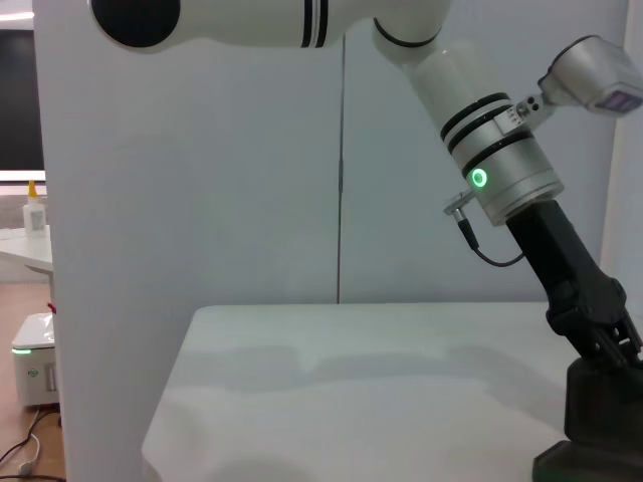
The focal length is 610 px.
**Question:** Of the two, the surface at column 445, row 275 and the surface at column 8, row 135, which is closest to the camera?
**Answer:** the surface at column 445, row 275

**Question:** Camera distance of the surface at column 338, row 130?
**Answer:** 85.1 cm

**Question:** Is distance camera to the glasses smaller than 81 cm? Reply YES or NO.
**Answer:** can't see any glasses

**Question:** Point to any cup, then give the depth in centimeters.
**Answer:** cup not found

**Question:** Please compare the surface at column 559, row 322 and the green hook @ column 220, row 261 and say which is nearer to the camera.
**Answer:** green hook not visible

**Question:** Any white panel in view? Reply YES or NO.
**Answer:** YES

**Question:** Locate a small bottle and estimate the distance from the camera (centimeters).
**Answer:** column 35, row 210, 140.2 cm

